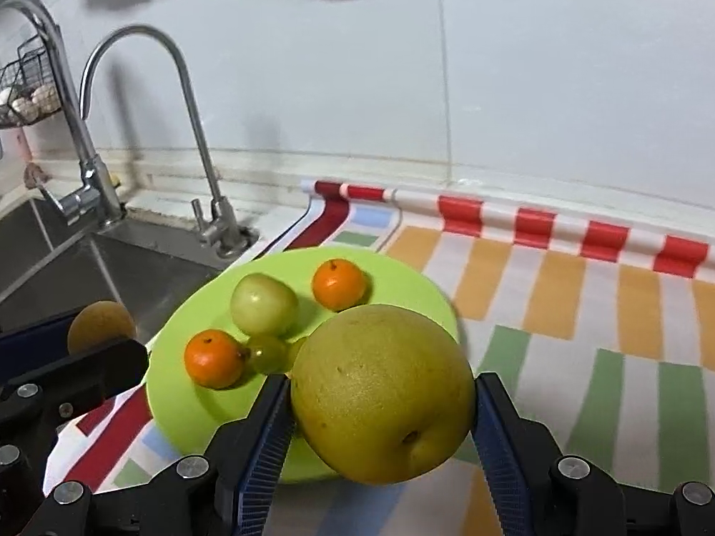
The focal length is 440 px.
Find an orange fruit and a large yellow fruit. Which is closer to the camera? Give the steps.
Orange fruit: pixel (337, 280), depth ≈ 32.3 cm
Large yellow fruit: pixel (381, 384), depth ≈ 10.1 cm
Comparison: 10.1 < 32.3
Closer to the camera: large yellow fruit
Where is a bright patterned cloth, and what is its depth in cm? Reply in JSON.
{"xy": [671, 358], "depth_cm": 26.4}
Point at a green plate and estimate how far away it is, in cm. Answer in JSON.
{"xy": [186, 409], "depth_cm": 25.6}
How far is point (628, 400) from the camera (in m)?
0.245
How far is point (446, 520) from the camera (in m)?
0.201
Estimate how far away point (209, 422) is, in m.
0.250
